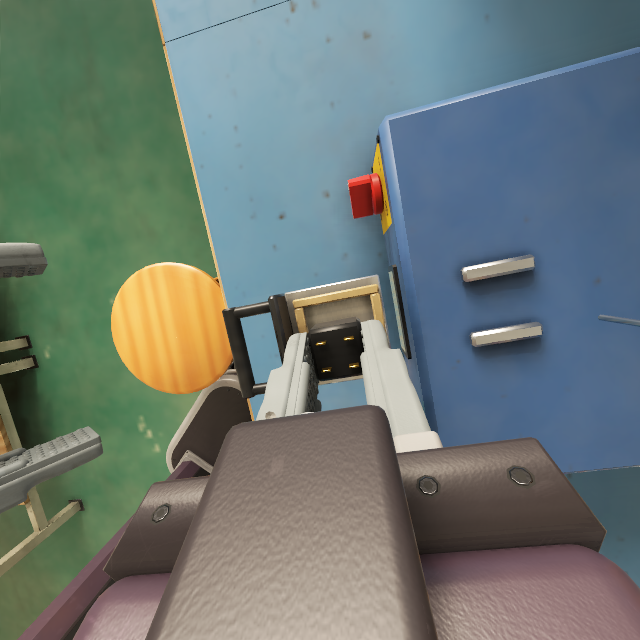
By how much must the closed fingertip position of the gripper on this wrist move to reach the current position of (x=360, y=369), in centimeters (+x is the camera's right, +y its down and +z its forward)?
(1.1, 1.0, -0.9)

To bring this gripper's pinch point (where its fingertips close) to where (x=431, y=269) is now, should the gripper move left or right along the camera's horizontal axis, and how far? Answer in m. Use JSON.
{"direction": "right", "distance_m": 0.068}

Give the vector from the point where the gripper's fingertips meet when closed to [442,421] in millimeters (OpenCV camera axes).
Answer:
(82, 61, 62)

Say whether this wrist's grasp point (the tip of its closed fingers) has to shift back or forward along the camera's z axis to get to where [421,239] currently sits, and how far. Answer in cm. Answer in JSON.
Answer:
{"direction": "forward", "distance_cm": 4.6}

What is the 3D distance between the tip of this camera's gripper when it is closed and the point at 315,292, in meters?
0.06

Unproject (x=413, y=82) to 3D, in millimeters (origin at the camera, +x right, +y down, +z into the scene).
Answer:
(87, -220, 270)

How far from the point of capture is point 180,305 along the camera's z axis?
0.68 m

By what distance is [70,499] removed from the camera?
4.512ft

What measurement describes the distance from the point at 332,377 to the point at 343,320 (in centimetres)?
3.2

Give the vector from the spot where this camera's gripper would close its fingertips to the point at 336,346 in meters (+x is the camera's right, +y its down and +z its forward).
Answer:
(-0.002, -0.002, -0.009)

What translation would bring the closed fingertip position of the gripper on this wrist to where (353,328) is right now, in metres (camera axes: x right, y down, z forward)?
(0.007, -0.011, -0.011)

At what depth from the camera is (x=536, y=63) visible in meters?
0.26

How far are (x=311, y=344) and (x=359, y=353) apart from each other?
25 mm

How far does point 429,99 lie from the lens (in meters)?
0.27

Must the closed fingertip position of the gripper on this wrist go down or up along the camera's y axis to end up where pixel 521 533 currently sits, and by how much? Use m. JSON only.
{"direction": "down", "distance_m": 0.021}

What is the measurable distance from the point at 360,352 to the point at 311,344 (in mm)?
25

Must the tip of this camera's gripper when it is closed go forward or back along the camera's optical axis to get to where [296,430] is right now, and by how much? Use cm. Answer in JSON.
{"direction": "back", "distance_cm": 10.5}

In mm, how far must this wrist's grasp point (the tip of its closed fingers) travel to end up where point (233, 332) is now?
80

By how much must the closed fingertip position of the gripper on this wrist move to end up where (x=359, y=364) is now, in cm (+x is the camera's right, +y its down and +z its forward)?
(1.0, 0.7, -0.9)

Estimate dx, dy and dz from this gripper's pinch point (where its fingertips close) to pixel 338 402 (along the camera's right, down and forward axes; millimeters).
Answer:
(10, 75, 164)
